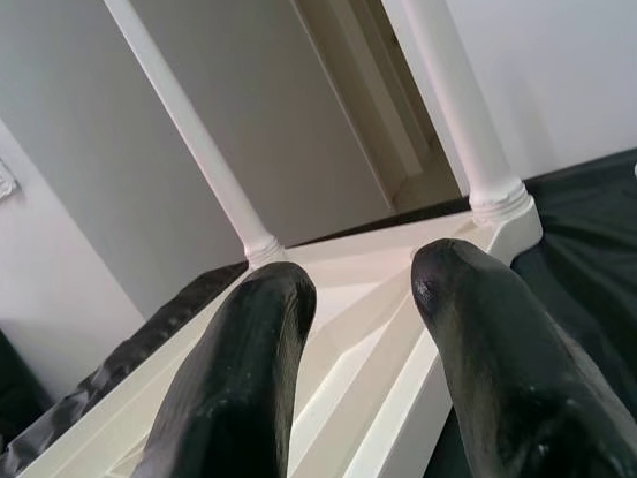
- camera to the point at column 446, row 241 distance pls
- About 0.097 metres
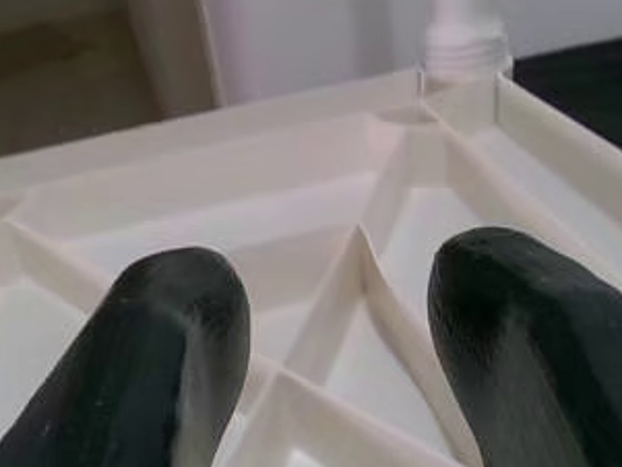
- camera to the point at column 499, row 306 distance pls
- About 0.084 metres
